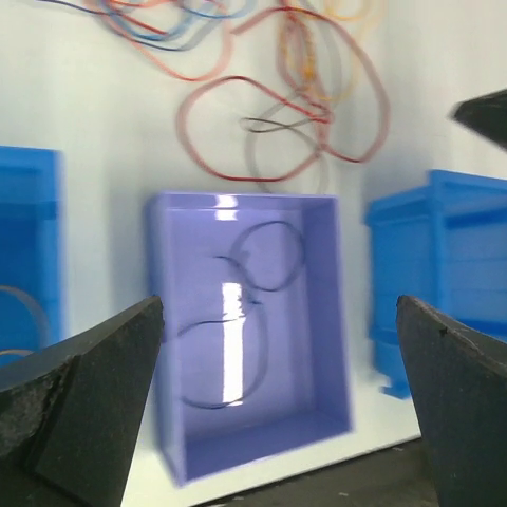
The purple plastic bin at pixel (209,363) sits 0.27 metres from the gripper's fingertips.
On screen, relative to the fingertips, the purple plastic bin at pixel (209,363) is lower.
